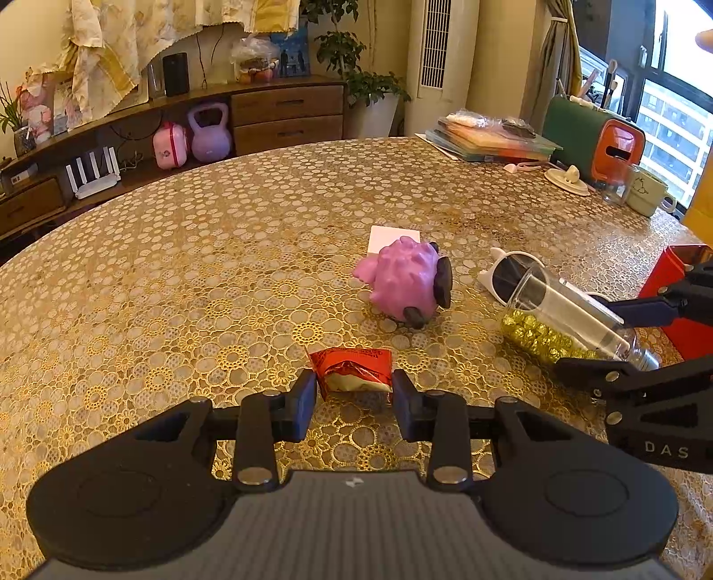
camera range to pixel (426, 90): 142.8 centimeters
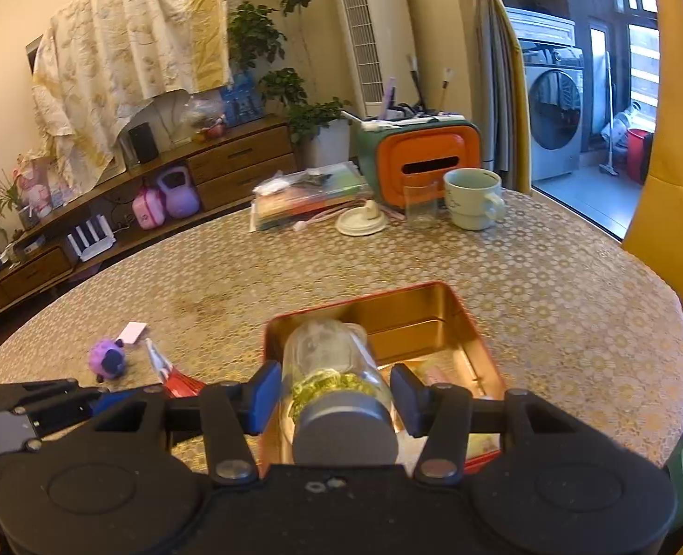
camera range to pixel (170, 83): 135.9 centimeters
